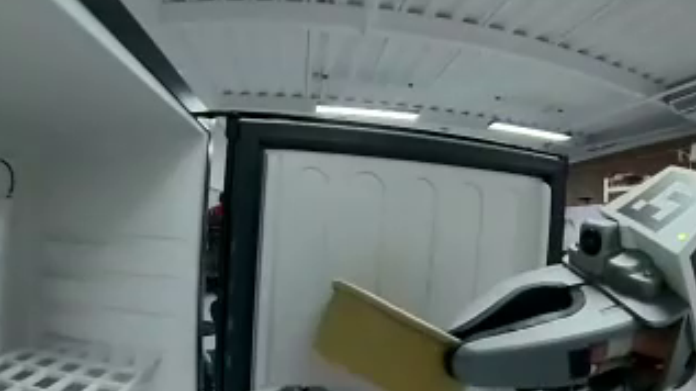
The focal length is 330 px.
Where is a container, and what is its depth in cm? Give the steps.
Pixel: (385, 341)
Edge pixels: (320, 317), (452, 378)
Span in pixels = √((452 - 320)² + (378 - 317)²) = 145 px
Physical span ≈ 8.4 cm
Distance = focal length · physical span / span in pixels = 330 · 8.4 / 145 = 19.1 cm
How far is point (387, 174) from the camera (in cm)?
34.0
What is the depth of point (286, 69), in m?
3.596
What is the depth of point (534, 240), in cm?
35.4
